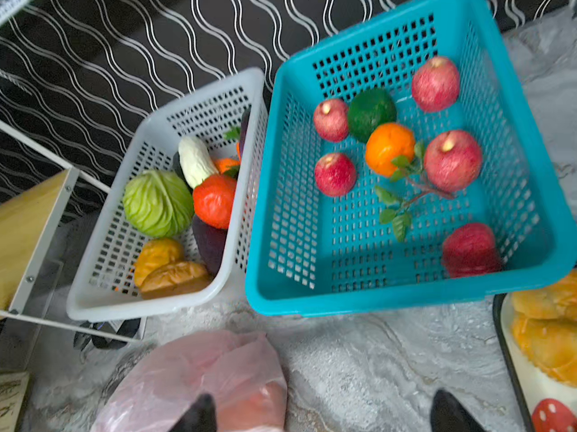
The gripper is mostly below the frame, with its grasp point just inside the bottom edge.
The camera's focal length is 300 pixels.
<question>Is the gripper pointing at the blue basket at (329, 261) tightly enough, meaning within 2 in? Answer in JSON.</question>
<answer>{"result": false}</answer>
